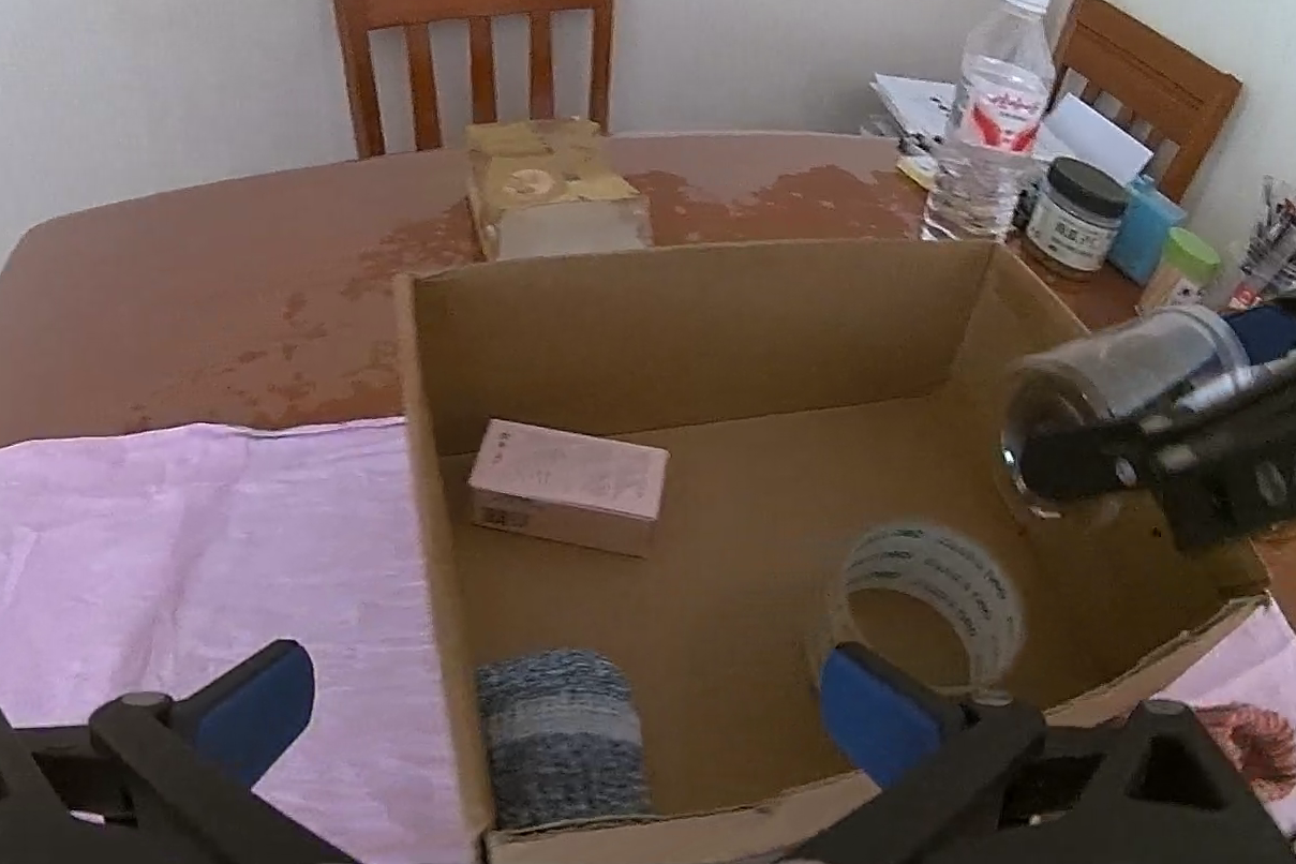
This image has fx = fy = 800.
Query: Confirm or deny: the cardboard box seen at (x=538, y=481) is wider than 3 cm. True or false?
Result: True
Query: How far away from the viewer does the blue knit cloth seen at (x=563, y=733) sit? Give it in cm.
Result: 23.6 cm
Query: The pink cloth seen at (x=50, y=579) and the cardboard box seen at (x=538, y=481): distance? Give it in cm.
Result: 22.7 cm
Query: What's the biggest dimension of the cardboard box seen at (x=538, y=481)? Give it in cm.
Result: 7.7 cm
